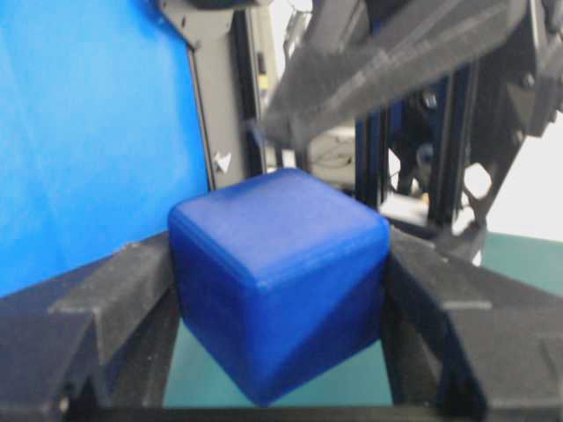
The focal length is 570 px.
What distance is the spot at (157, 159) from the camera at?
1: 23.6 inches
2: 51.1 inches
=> 1: 23.6 inches
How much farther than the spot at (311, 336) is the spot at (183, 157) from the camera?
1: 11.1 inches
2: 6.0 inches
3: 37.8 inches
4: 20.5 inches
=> 4: 20.5 inches
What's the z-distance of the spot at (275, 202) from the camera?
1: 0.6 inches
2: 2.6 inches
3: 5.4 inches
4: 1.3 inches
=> 3: 5.4 inches
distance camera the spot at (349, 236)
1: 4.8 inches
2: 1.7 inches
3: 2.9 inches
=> 1: 4.8 inches
